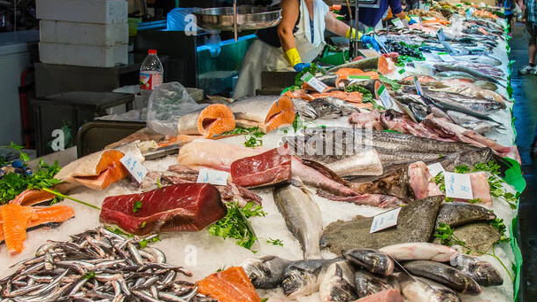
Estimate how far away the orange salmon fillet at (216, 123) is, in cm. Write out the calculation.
Edges: (197, 122), (235, 122)
True size ~ 25.4 cm
Apparent size = 235 - 197 = 38 px
Focal length ~ 720 px
Depth = focal length * true size / apparent size = 720 * 25.4 / 38 = 481.3 cm
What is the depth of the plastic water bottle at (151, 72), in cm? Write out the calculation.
Edges: (150, 48), (150, 91)
True size ~ 36.1 cm
Apparent size = 91 - 48 = 43 px
Depth = focal length * true size / apparent size = 720 * 36.1 / 43 = 604.5 cm
